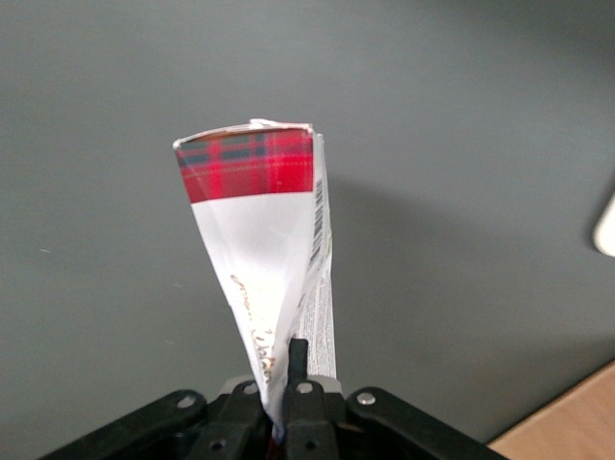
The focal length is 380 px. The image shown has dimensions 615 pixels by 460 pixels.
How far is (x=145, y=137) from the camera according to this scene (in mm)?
520

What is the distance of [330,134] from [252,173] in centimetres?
41.2

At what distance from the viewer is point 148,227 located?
566 mm

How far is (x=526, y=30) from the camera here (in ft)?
1.47

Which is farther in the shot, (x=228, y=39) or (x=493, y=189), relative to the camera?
(x=493, y=189)

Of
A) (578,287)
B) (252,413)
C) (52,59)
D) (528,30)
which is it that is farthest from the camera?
(578,287)

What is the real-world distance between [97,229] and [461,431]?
2.301ft

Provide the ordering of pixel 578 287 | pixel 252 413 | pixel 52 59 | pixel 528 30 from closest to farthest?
1. pixel 252 413
2. pixel 528 30
3. pixel 52 59
4. pixel 578 287

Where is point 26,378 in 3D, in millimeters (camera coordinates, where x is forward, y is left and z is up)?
(681, 508, -270)

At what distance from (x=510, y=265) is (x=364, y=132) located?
29.3cm

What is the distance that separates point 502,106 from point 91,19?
0.53 metres

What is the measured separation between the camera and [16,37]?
1.597ft

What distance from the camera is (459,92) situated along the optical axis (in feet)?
1.56

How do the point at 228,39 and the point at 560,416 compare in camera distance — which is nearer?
the point at 228,39

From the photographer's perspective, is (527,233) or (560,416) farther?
(560,416)

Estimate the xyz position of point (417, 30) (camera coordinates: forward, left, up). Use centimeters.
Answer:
(45.5, -13.3, 24.2)

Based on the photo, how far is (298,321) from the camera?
0.12m

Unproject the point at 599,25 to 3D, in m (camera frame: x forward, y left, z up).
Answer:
(0.442, -0.344, 0.240)

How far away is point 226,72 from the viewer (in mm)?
485

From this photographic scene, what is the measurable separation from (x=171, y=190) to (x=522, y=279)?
0.53m

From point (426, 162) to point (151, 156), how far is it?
14.93 inches

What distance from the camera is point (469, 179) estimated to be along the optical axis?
1.676 feet

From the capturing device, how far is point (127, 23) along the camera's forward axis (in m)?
0.47
